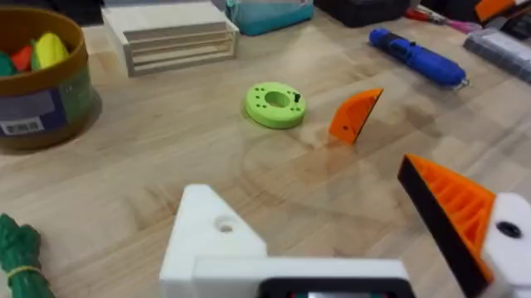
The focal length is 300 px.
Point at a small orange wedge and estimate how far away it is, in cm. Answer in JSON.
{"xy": [355, 115], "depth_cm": 39.7}
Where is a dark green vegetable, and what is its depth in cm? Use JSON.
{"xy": [20, 257], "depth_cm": 23.4}
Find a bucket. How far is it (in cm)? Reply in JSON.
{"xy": [37, 91], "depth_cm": 28.1}
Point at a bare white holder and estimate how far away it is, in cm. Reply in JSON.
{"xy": [211, 236], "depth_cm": 10.4}
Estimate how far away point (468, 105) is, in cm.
55.9
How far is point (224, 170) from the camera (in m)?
0.357
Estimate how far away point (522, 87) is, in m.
0.654
